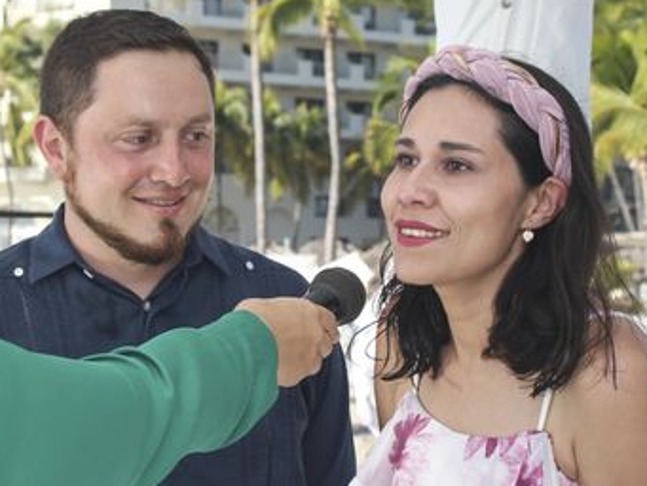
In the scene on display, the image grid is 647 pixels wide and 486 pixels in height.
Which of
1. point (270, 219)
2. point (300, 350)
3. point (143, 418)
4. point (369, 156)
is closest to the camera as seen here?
point (143, 418)

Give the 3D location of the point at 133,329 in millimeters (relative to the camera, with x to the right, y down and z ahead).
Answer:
(-337, 154, 2634)

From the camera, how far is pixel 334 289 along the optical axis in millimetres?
2119

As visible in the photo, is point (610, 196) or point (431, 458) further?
point (610, 196)

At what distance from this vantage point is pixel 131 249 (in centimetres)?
262

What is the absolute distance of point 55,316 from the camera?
261 centimetres

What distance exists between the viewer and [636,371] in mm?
2442

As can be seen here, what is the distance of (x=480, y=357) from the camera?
2.61 meters

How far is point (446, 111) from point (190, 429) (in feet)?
4.16

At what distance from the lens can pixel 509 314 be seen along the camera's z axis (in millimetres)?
2590

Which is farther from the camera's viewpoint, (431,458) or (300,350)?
(431,458)

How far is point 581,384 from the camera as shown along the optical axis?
8.03 feet

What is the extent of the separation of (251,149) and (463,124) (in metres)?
56.8

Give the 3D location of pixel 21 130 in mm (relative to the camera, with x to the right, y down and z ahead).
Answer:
(-11825, -4415, 57580)

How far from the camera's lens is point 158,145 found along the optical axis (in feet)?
8.54

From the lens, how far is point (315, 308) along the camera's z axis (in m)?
1.81

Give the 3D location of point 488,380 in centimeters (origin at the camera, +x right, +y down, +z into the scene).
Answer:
(28, 24, 259)

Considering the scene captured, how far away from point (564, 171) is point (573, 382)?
38 centimetres

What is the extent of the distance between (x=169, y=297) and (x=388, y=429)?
1.49ft

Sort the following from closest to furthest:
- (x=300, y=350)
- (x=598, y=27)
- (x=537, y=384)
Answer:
(x=300, y=350) < (x=537, y=384) < (x=598, y=27)

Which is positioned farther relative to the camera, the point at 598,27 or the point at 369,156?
the point at 369,156

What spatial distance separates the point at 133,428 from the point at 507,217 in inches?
51.8

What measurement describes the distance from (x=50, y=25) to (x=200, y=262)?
193 feet
